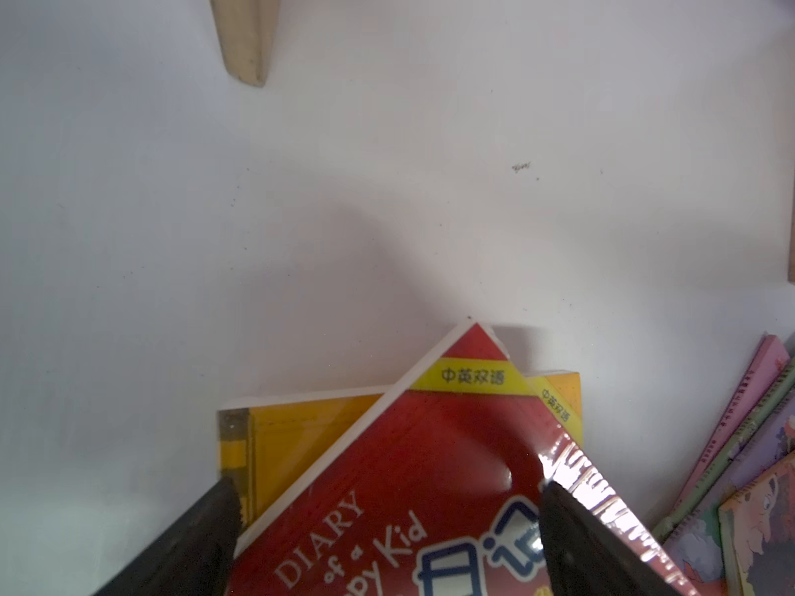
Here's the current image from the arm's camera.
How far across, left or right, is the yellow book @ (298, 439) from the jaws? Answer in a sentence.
Lining my fingers up with the yellow book @ (298, 439) takes a sideways move of 3.0 cm left.
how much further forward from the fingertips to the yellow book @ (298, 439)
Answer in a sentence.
In the gripper's forward direction, the gap from the tips to the yellow book @ (298, 439) measures 1.7 cm.
